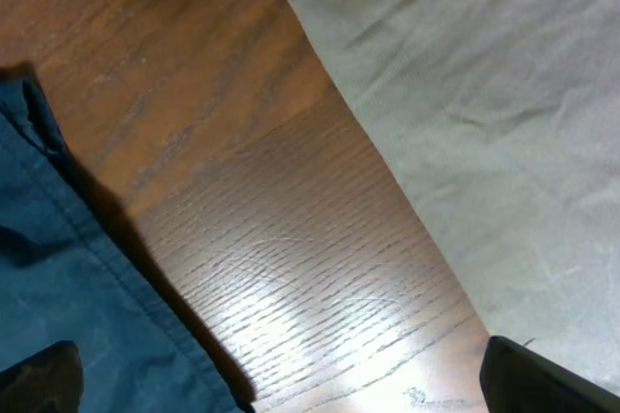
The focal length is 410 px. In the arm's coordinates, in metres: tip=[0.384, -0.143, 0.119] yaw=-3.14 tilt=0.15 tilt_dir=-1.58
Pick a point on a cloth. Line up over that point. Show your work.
Cloth: pixel (10, 279)
Where the gripper would land: (279, 223)
Offset right in the image ≈ -0.155 m
Offset up in the image ≈ -0.038 m
Image right, in the arm's axes = (cos(yaw), sin(yaw)) = (cos(-3.14), sin(-3.14)) = (-1.000, -0.002)
Image up, in the arm's axes = (-sin(yaw), cos(yaw)) = (0.002, -1.000)
Move = offset right × image right + offset up × image up = -0.155 × (-1.000, -0.002) + (-0.038) × (0.002, -1.000) = (0.155, 0.038) m
Goal = tip + move = (0.384, -0.143) + (0.155, 0.038) = (0.539, -0.105) m
Length of the move = √(0.155² + 0.038²) = 0.160 m
Lined up before the move (within 0.02 m)? 0.160 ≥ 0.02, so no
